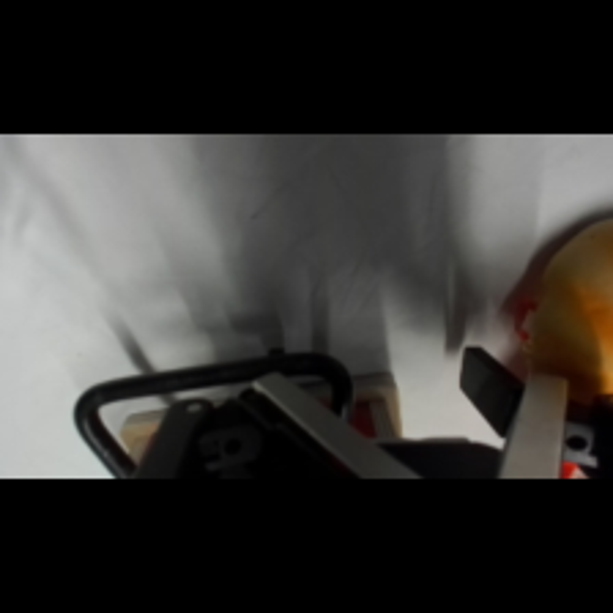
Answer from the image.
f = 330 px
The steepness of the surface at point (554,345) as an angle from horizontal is 60°.
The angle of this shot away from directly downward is 28°.
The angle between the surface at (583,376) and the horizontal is 34°.
